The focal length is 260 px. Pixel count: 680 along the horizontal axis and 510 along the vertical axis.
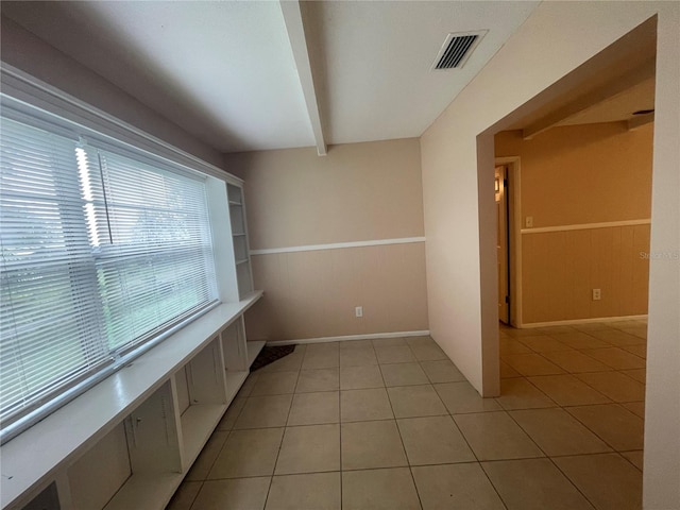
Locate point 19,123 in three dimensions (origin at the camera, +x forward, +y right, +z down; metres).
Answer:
(1.05, -1.31, -0.54)

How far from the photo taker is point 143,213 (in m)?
1.76

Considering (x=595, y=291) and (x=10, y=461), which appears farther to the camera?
(x=595, y=291)

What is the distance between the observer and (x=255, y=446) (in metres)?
1.72

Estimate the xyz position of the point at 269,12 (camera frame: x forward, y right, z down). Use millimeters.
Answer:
(1141, -314, -1079)

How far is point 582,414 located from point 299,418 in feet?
6.62

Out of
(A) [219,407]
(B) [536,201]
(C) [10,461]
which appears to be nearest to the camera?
(C) [10,461]

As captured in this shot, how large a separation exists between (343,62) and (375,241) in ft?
6.42

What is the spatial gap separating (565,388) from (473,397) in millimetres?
767

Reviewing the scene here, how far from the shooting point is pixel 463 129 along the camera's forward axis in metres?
2.02

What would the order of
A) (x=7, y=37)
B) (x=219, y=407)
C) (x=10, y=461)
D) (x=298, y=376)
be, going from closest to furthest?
1. (x=10, y=461)
2. (x=7, y=37)
3. (x=219, y=407)
4. (x=298, y=376)

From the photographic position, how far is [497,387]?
203 cm

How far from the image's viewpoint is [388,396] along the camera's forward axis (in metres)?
2.13

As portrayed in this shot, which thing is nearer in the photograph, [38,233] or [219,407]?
[38,233]

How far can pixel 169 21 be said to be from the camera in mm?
1143

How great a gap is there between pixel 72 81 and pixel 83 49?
170 millimetres

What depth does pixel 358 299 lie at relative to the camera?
128 inches

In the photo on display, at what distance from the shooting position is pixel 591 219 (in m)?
3.11

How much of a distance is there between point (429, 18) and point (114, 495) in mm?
2911

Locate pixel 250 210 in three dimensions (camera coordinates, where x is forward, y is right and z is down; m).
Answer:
(3.15, -1.10, -0.54)

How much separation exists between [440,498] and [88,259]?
2.17 m

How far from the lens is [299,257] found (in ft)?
10.5

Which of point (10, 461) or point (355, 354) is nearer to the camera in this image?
point (10, 461)
